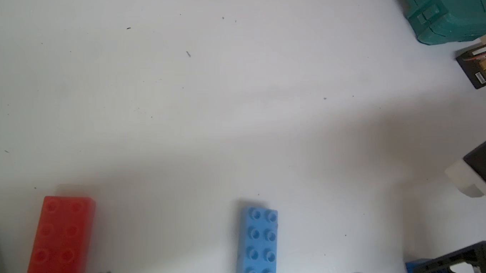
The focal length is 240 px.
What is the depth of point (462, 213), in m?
0.33
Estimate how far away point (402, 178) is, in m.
0.31
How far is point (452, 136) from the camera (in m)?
0.37
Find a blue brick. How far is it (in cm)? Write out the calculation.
Position in the image: (256, 262)
Edges: (238, 245), (276, 248)
Size in the image = sqrt((276 - 238)**2 + (248 - 245)**2) = 38 px
Real size ~ 3.5 cm
Distance = focal length * real size / size in the image = 240 * 3.5 / 38 = 22.1 cm
